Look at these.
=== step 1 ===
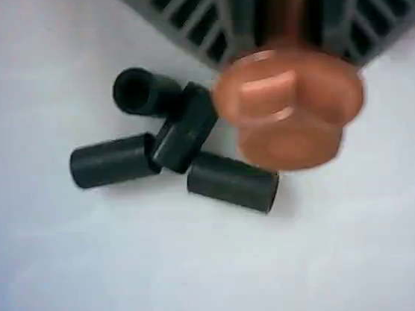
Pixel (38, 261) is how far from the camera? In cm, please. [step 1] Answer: 25.8
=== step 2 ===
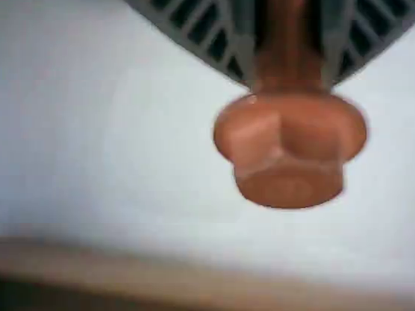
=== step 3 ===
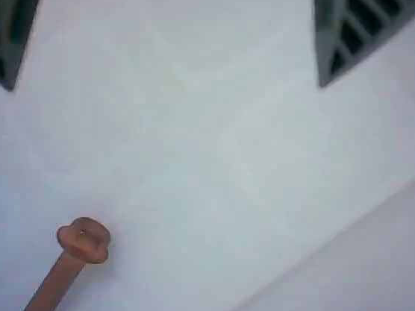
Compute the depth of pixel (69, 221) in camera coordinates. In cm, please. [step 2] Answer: 22.2
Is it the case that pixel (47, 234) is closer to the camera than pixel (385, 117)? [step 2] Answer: yes
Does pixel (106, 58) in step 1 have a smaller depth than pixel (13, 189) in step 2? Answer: no
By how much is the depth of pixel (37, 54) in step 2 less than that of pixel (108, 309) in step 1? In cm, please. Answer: 6.0
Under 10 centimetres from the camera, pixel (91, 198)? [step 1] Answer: no
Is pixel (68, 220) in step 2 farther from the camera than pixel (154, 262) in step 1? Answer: no
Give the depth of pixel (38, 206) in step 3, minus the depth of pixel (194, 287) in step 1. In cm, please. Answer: -4.6
